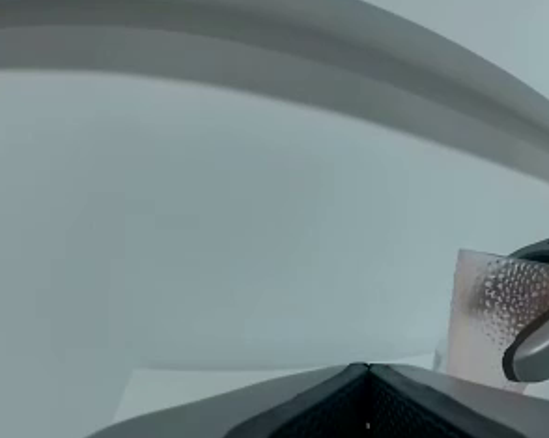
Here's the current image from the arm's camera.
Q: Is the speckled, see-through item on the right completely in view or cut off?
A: It is cut off by the right edge of the photo, with a dark and grey part also covering some of it.
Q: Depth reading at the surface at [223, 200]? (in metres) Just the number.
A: 0.575
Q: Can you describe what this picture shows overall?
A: Most of the view is a plain, pale blue-grey surface, with a curved grey band sweeping across the top. At the right edge there is a translucent, pinkish item with a speckled pattern beside a dark and grey part. A grey and black shape runs along the bottom, with a brighter white patch just behind it.
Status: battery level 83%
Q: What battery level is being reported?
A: The battery level is reported as 83%.
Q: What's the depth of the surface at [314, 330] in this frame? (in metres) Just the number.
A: 0.625
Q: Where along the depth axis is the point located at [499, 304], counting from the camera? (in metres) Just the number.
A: 0.120
